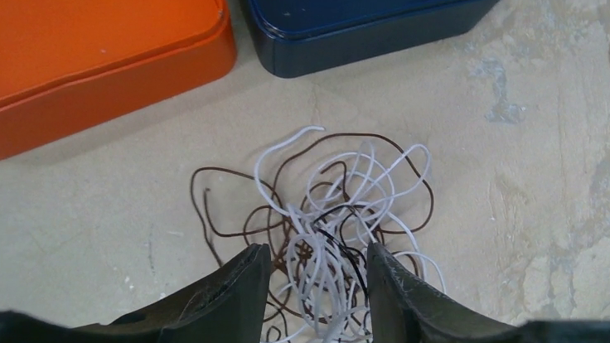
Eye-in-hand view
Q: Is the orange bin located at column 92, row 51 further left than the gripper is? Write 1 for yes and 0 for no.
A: 1
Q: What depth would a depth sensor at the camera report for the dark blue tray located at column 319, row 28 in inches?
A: 8.0
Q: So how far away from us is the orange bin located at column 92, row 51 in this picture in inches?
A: 9.3
